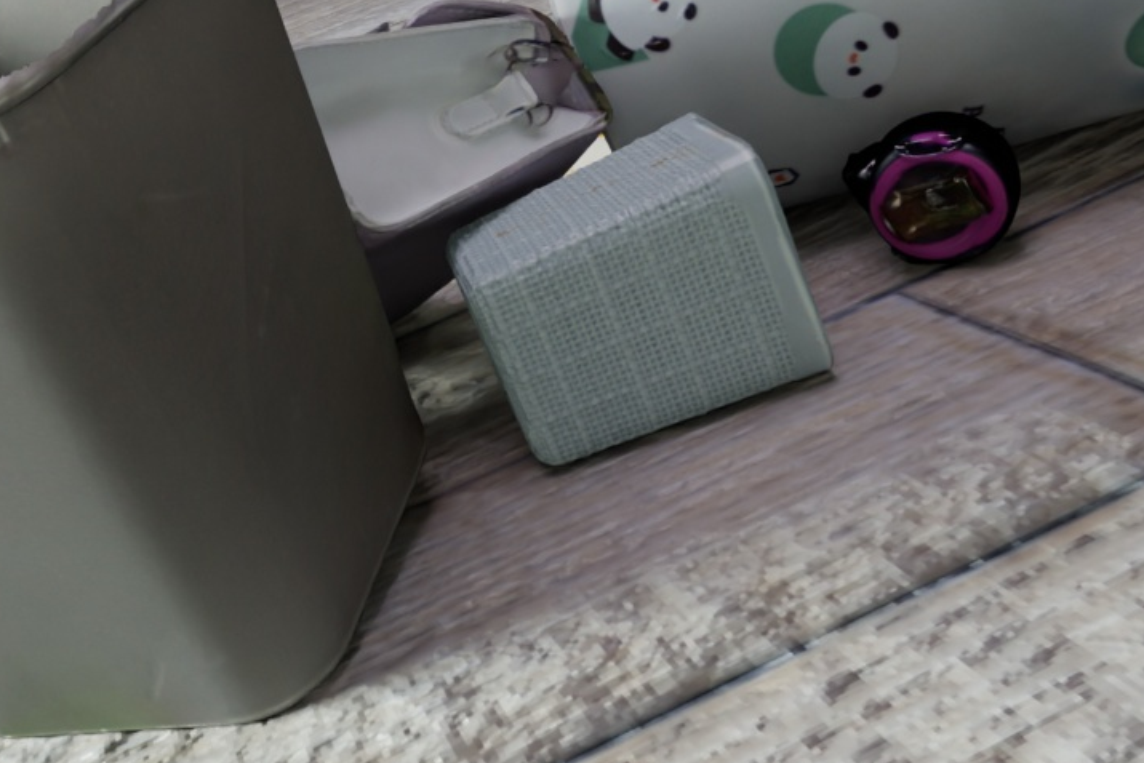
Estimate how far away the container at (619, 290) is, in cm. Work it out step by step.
Endpoints: (484, 344), (789, 226)
Real size ~ 12.2 cm
Apparent size = sqrt((789 - 484)**2 + (344 - 226)**2) = 327 px
Focal length ~ 1470 px
Distance from the camera = focal length * real size / apparent size = 1470 * 12.2 / 327 = 54.8 cm
